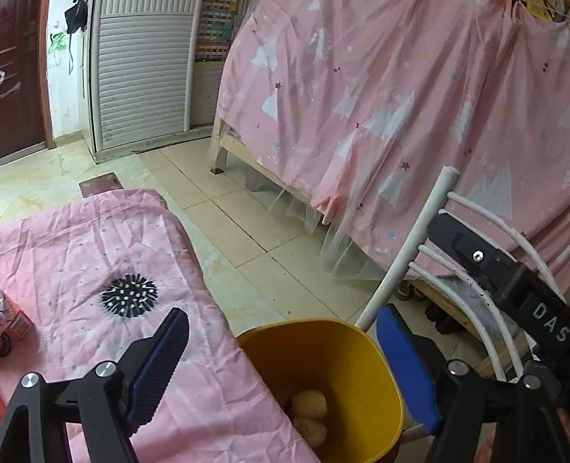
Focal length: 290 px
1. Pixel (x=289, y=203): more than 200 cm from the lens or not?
no
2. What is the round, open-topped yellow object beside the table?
It is a yellow bin.
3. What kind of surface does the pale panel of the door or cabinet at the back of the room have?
Horizontal slats
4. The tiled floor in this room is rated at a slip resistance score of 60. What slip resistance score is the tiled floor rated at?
A score of 60
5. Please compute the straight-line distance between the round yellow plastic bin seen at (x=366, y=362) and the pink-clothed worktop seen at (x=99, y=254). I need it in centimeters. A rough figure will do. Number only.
36
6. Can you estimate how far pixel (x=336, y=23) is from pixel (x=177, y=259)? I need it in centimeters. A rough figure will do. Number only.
128
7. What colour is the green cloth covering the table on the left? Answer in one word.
Pink
